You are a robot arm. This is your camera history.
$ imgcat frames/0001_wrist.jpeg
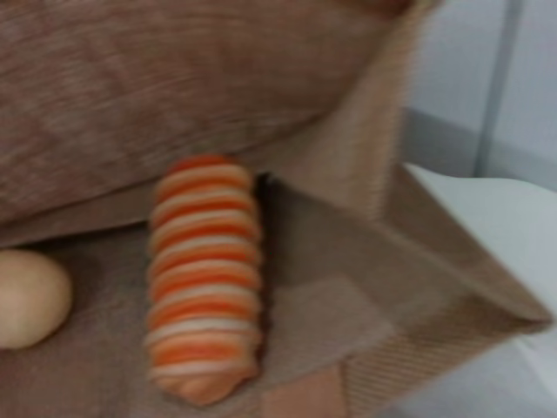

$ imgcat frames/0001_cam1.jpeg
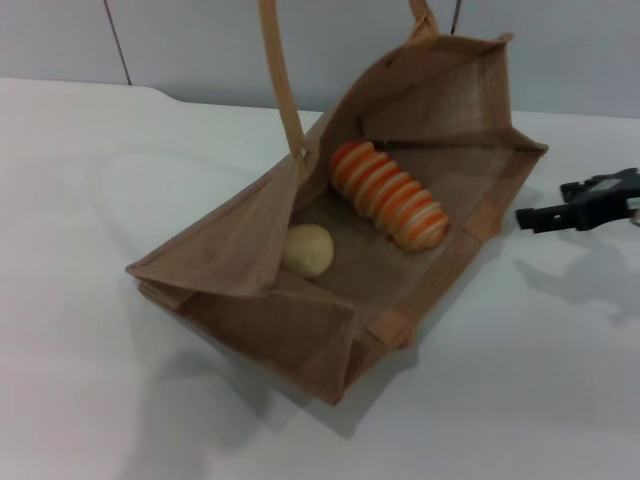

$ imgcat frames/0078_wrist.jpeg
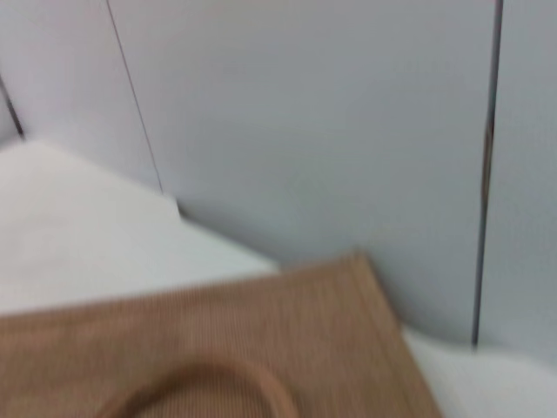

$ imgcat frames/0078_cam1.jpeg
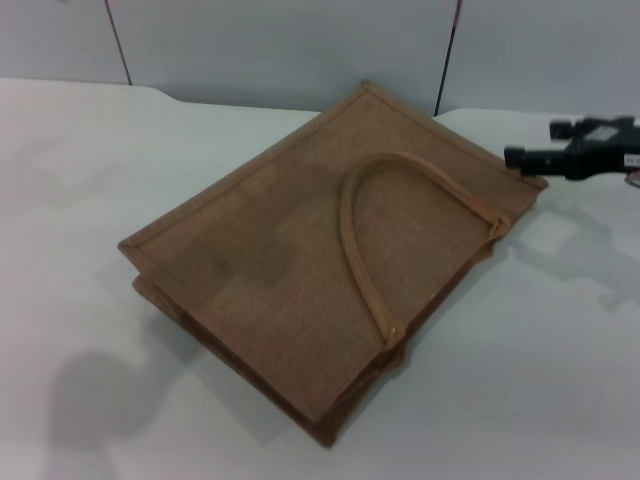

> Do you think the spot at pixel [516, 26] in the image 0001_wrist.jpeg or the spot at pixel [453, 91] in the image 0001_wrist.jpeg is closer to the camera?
It's the spot at pixel [516, 26] in the image 0001_wrist.jpeg.
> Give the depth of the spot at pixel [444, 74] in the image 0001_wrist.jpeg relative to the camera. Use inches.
Somewhere near 14.4 in.
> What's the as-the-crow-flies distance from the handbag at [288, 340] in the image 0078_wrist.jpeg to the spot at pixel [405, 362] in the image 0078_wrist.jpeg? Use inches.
Just about 3.5 in.
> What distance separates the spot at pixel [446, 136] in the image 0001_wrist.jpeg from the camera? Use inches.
I'd say 15.6 in.
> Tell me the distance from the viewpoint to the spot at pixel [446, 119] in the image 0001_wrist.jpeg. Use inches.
Somewhere near 15.3 in.
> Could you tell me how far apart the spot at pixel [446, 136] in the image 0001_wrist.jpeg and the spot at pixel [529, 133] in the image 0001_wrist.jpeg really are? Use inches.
Just about 2.4 in.
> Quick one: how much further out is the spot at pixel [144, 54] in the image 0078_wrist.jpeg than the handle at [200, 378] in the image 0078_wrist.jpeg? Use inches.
Just about 5.9 in.
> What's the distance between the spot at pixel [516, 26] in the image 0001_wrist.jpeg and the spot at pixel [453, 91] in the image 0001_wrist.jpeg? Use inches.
It's about 2.5 in.
